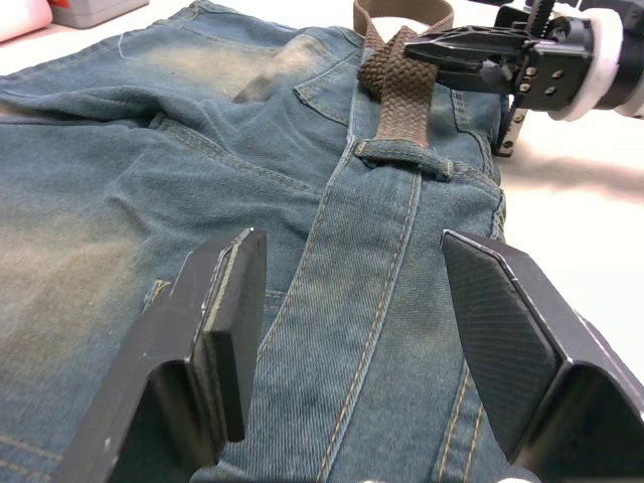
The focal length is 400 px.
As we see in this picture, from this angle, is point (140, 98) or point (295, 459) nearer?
point (295, 459)

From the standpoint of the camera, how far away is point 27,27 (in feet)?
1.22

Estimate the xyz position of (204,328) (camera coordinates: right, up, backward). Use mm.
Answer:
(-17, -13, -58)

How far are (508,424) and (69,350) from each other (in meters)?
0.16

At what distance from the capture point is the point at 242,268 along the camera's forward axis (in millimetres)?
72

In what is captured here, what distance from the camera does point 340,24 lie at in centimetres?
45.0

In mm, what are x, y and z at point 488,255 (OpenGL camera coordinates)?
(32, -3, -75)

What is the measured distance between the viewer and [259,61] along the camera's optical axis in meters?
0.36

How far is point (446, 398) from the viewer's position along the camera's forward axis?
0.14 metres

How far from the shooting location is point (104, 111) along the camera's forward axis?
10.39 inches

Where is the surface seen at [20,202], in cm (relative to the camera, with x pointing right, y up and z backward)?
(-16.4, 2.1, -21.7)

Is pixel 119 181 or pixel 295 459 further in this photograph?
pixel 119 181

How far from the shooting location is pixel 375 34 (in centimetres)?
37.0

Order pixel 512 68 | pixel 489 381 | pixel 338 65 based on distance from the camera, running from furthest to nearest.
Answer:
pixel 338 65, pixel 512 68, pixel 489 381

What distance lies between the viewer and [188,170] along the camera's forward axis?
0.23 metres

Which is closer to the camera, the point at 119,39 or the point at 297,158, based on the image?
the point at 297,158

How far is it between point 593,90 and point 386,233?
0.16 metres

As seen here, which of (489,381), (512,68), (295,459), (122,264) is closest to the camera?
(489,381)

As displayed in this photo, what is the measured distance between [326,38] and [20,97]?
267 mm

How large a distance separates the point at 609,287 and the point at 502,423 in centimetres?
17.6

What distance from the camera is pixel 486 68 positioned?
25.7cm

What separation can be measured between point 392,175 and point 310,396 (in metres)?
0.13

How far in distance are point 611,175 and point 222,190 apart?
0.26 meters
